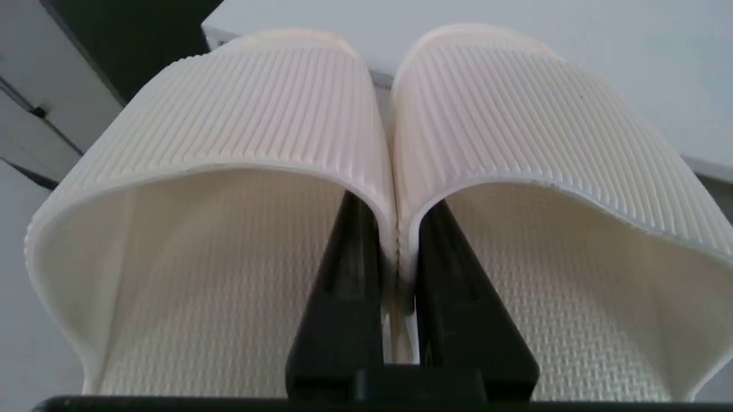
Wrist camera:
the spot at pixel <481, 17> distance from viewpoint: 363 mm
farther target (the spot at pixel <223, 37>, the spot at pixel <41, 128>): The spot at pixel <41, 128>
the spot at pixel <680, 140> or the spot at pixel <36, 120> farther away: The spot at pixel <36, 120>
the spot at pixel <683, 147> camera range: 259 mm
